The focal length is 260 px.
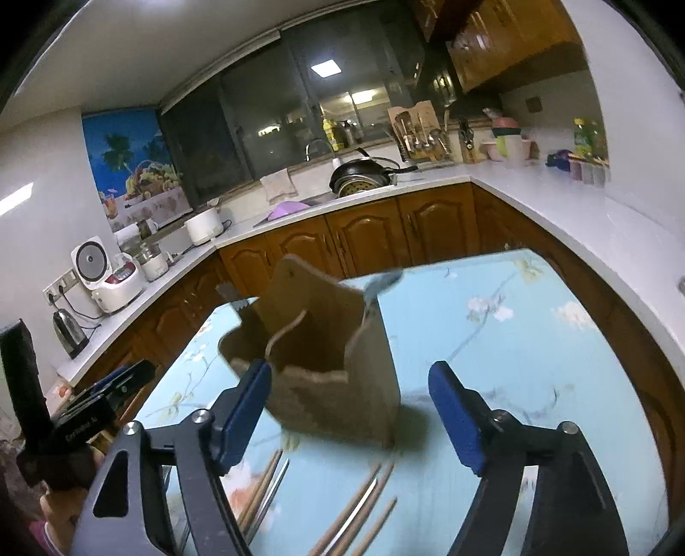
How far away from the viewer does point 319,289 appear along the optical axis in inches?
8.90

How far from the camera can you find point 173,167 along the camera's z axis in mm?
1794

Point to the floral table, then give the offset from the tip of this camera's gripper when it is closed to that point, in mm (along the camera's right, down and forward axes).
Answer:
(535, 342), offset (231, 24, 134)

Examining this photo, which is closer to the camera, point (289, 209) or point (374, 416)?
point (374, 416)

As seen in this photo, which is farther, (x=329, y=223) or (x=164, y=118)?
(x=164, y=118)

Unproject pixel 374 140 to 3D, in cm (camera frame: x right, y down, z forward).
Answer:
(16.4, -94.3, 142.3)

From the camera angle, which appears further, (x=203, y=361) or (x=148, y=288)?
(x=148, y=288)

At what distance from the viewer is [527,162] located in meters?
1.016

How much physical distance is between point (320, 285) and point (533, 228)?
23.03 inches

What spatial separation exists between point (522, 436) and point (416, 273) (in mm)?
445

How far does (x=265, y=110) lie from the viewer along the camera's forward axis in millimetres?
1569

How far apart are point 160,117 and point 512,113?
2.840 meters

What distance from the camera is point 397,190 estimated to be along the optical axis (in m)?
1.097

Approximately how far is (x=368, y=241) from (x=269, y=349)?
1.106 m

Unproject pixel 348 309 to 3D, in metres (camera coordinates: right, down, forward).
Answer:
(0.000, 0.013, 0.223)

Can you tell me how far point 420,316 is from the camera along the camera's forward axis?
38.7 cm

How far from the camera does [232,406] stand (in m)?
0.079

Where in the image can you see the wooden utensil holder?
[330,368]

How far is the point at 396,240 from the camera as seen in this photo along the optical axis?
1228mm
